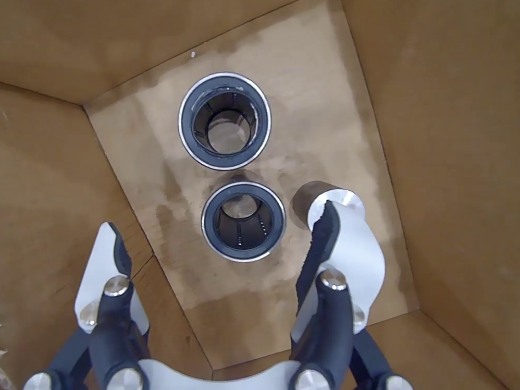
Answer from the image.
[request] If you tore the picture into two strips with a vertical tear separating the solid metal cylinder @ (306, 202) from the larger tube @ (224, 121), which strip would the larger tube @ (224, 121) be on, the left or right strip?
[reply] left
[request] Suppose you tipped the photo onto its side so its top edge faced right. Which of the larger tube @ (224, 121) or the smaller tube @ (244, 221) would sit nearer the right edge?
[reply] the larger tube
[request] Would it be a mistake to describe the larger tube @ (224, 121) as being to the right of the solid metal cylinder @ (306, 202) in this photo?
[reply] yes
